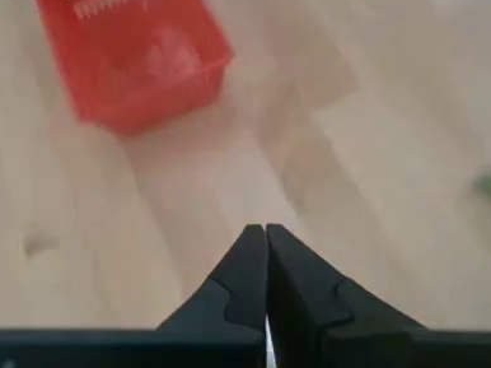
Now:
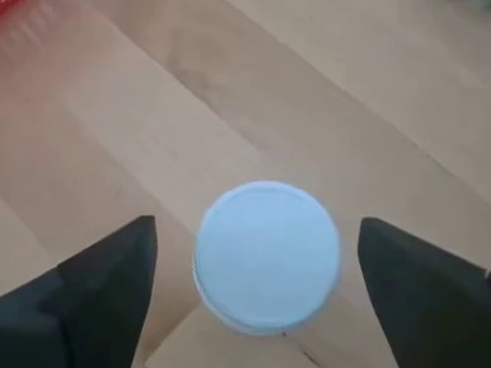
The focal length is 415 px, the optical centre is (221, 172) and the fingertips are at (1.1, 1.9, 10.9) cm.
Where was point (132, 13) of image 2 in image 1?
[267, 132]
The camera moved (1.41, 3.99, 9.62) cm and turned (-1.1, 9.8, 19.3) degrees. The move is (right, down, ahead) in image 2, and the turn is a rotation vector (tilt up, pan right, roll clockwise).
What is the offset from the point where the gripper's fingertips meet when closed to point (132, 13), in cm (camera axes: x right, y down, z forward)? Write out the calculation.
Same point in image 1: (267, 132)
Lens distortion: small
Corrected for the turn = (267, 132) rotated by (1.1, -9.8, -19.3) degrees = (180, 123)
Parallax in y = 123 - 13 = 110 px
Pixels from centre = 123 - 172 = -49 px
Depth = (focal length * move down - pixels from centre * move ahead) / parallax = (415 * 3.99 - (-49) * 9.62) / 110 = (1655.85 - (-471.38)) / 110 = 2127.23 / 110 = 19.3 cm
Right of the camera = (x - centre x) * depth / focal length = (132 - 221) * 19.3 / 415 = -4.1 cm
Down from the camera = (y - centre y) * depth / focal length = (13 - 172) * 19.3 / 415 = -7.4 cm
Offset = (right, down, depth) - fingertips = (-4.1, -7.4, 19.3) - (1.1, 1.9, 10.9) = (-5.2, -9.3, 8.4) cm
Between the fingers? no
